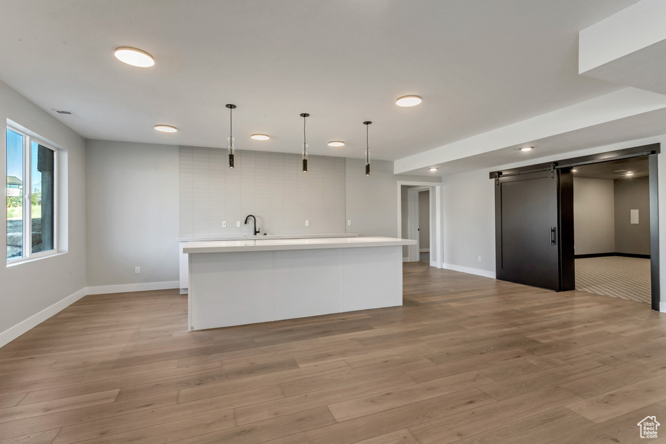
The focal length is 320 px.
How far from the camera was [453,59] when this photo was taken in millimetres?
2717

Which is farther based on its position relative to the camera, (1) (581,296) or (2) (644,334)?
(1) (581,296)

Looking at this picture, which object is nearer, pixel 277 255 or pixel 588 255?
pixel 277 255

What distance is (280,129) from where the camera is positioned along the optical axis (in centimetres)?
470

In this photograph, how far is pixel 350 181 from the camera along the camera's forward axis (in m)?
6.96

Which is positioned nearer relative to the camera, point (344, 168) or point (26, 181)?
point (26, 181)

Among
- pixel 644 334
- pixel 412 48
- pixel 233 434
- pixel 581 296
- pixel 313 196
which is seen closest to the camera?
pixel 233 434

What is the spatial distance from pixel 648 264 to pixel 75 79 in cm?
1203

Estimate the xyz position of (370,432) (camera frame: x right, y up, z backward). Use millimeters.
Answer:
(204, -1152, -1771)

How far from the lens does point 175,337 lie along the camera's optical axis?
10.8ft

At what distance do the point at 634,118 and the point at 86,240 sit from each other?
24.7 feet

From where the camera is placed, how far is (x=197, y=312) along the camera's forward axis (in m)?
3.50

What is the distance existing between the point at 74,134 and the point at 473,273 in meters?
7.67

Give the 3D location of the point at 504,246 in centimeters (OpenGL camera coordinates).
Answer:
(332, -48, -628)

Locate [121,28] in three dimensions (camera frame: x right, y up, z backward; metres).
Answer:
(-1.46, 1.35, -2.25)

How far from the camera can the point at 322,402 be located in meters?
2.08

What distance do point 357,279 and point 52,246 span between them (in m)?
4.18

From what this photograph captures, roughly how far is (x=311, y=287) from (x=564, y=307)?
3.40 m

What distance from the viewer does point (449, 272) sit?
7203 mm

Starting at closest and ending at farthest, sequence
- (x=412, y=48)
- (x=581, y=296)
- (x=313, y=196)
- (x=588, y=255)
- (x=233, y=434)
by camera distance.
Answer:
(x=233, y=434) → (x=412, y=48) → (x=581, y=296) → (x=313, y=196) → (x=588, y=255)

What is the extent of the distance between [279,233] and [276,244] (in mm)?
2674

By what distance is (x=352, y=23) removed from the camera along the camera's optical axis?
87.3 inches

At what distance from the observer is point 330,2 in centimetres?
200
